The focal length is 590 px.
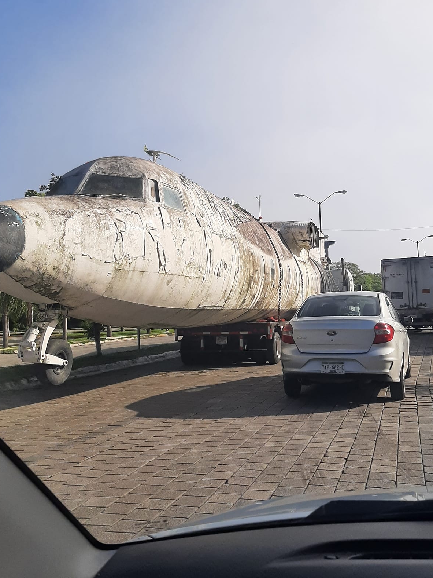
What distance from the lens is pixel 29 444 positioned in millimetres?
6236

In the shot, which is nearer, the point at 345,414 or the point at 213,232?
the point at 345,414

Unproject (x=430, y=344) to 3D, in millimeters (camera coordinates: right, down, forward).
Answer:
(7477, 1926, 20455)

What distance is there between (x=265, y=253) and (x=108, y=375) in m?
4.70

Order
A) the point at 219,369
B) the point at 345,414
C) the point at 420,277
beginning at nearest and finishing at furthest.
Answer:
the point at 345,414, the point at 219,369, the point at 420,277

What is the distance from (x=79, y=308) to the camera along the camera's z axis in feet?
27.9

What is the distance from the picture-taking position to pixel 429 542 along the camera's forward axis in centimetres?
189

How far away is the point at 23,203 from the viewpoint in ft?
23.0

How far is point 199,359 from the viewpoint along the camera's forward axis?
51.6 feet

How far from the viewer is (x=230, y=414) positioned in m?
7.84

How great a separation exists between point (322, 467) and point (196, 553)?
10.5 feet

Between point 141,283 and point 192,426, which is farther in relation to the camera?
point 141,283

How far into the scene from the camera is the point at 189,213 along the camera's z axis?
33.9 feet

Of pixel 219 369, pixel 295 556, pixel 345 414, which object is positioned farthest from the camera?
pixel 219 369

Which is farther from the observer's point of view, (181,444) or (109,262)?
(109,262)

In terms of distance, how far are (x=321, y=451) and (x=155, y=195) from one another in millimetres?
5319

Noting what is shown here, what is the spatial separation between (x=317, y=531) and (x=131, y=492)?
2.68 meters

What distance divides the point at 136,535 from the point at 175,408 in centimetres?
476

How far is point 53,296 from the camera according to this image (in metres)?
7.73

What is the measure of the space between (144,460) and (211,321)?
7.31 meters

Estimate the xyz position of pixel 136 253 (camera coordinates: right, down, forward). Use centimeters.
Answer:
(-114, -51, 843)

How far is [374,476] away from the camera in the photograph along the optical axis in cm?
466

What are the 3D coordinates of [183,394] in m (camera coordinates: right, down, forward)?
(-0.54, 1.72, 9.74)
